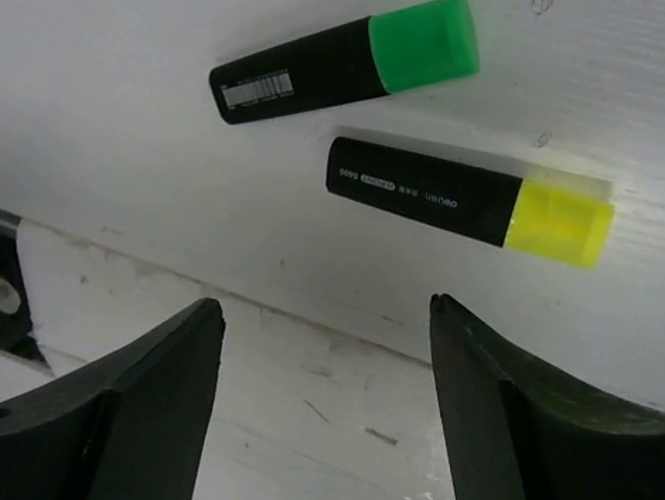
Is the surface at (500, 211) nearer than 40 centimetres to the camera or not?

Yes.

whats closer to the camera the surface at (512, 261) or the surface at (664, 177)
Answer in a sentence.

The surface at (664, 177) is the nearer one.

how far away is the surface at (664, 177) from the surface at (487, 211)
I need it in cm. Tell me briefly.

Best guess: 5.9 centimetres.

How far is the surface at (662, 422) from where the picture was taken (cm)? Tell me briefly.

6.7 centimetres from the camera.

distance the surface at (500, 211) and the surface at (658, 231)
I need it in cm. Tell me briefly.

About 5.6 centimetres, straight-line.

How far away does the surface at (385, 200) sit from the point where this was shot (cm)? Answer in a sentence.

It's roughly 21.3 centimetres from the lens.

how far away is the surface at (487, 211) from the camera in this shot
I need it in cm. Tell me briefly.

Looks like 19.6 centimetres.

